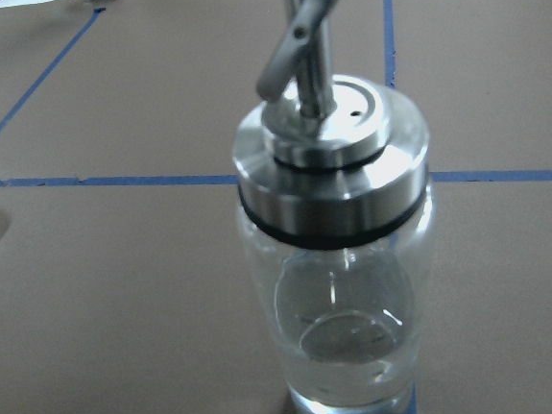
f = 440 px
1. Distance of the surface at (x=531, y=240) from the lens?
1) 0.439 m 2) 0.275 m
2
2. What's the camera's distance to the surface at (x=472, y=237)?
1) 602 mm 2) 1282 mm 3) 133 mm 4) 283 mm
4
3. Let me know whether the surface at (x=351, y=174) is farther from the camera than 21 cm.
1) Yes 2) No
2
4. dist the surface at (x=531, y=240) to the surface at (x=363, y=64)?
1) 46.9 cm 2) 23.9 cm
2
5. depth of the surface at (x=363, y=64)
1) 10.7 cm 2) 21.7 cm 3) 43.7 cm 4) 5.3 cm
3
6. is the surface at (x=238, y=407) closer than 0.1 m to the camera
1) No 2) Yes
1
